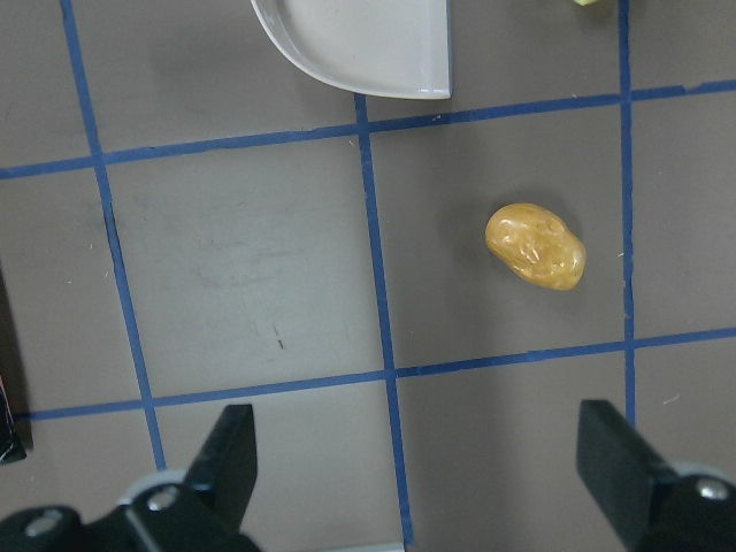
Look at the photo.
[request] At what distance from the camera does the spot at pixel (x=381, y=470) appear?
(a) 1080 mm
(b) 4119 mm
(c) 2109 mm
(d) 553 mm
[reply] (d)
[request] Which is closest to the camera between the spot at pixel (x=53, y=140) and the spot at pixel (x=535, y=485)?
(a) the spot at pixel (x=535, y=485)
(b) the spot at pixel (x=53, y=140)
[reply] (b)
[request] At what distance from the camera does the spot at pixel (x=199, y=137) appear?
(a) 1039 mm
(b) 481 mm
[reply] (b)
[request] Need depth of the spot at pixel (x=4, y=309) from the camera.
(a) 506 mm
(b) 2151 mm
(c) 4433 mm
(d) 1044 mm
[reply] (a)
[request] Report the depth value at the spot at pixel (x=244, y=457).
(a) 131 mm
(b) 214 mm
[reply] (a)
